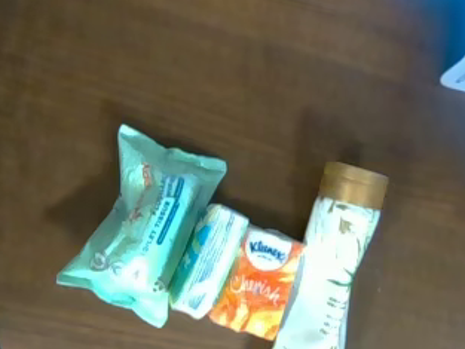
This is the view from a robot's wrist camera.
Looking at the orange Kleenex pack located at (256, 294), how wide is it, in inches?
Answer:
About 2 inches across.
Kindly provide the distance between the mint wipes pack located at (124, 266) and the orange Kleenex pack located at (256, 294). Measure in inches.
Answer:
It comes to 4 inches.
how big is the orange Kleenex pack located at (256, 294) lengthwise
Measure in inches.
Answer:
Around 3 inches long.
